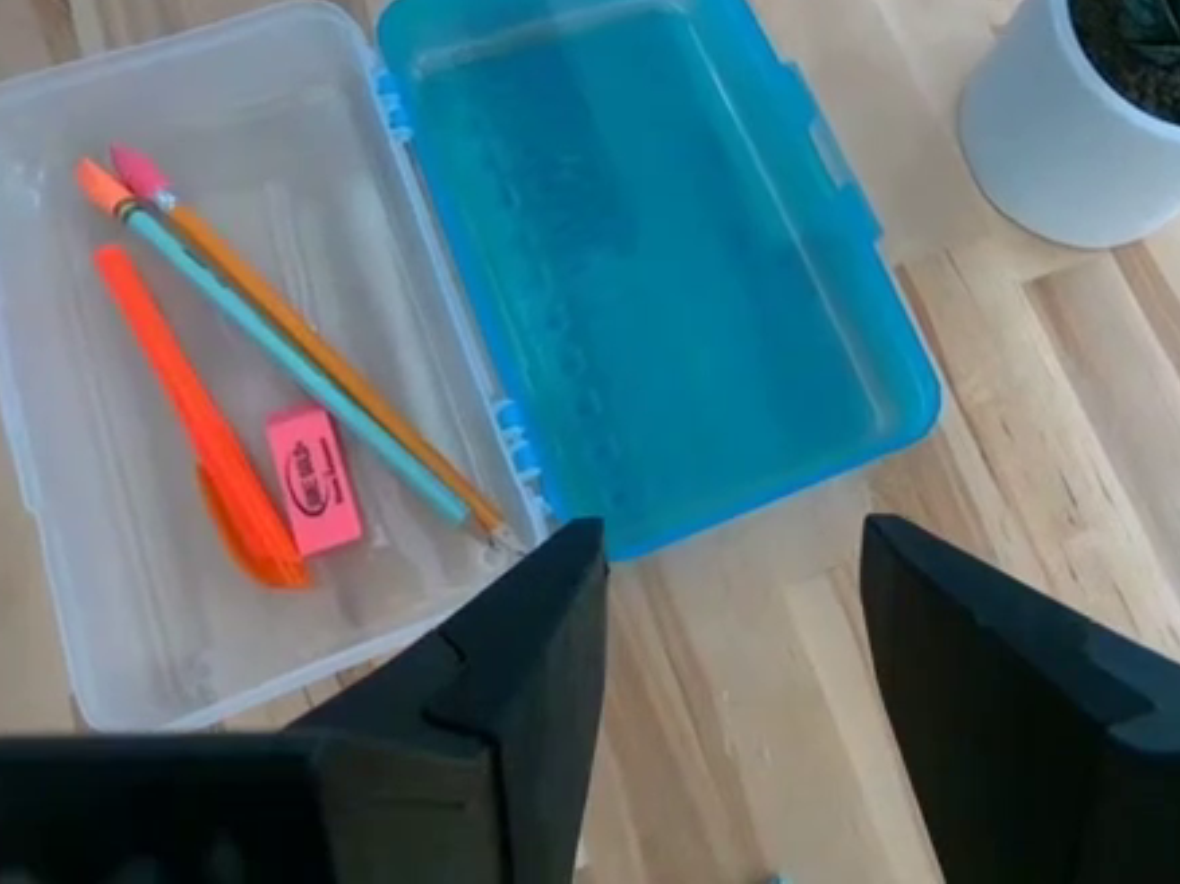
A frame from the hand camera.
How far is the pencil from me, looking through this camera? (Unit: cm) 28.8 cm
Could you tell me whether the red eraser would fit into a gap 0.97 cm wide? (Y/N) N
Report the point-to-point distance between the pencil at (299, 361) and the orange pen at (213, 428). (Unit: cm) 3.4 cm
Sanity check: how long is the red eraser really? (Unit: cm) 4.7 cm
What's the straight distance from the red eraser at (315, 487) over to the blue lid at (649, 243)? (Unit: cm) 14.4 cm
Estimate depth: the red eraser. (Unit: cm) 27.7 cm
